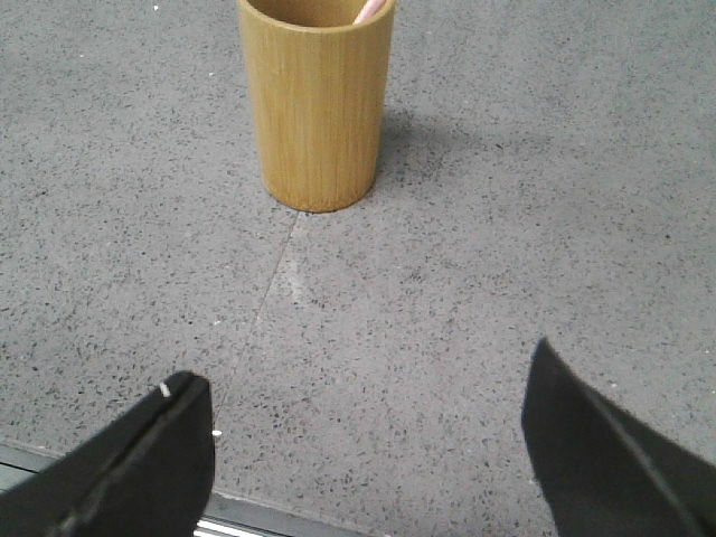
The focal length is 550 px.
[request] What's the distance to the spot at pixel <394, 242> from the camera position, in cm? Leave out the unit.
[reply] 35.0
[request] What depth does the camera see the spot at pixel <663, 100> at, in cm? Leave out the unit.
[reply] 44.3
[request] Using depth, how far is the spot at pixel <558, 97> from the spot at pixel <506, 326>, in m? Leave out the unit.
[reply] 0.220
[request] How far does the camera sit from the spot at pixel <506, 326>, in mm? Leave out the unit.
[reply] 317
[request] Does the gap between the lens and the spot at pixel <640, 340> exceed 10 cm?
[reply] Yep.
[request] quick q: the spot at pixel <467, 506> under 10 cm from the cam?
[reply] Nope.
